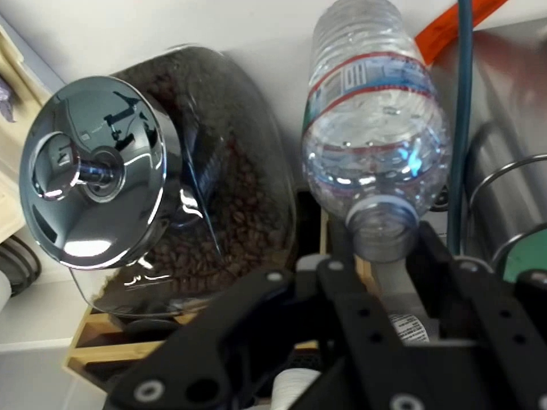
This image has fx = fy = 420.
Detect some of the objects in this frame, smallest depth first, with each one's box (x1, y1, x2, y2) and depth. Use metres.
1. glass coffee bean jar: [19, 46, 295, 317]; 0.254 m
2. orange strip: [415, 0, 507, 65]; 0.342 m
3. wooden organizer: [63, 211, 380, 391]; 0.415 m

